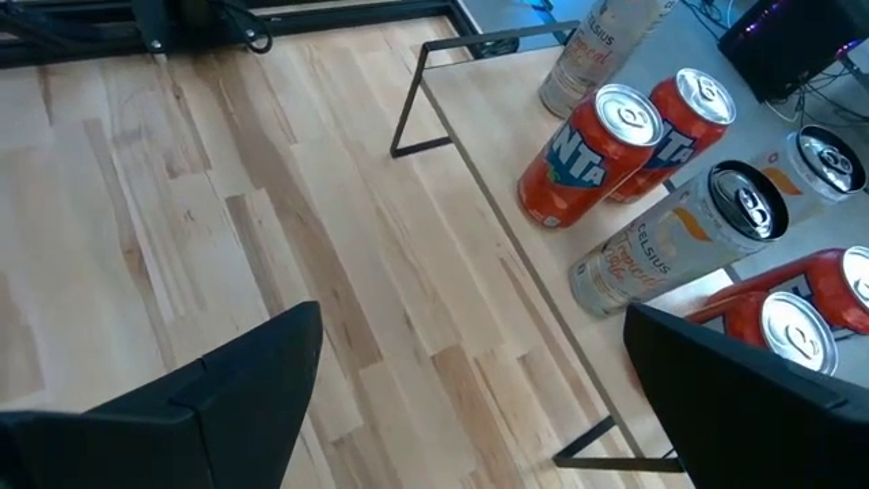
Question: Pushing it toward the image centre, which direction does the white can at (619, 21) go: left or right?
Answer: Left

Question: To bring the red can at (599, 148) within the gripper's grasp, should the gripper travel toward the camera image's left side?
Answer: No

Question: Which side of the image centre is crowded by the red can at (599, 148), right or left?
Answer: Right

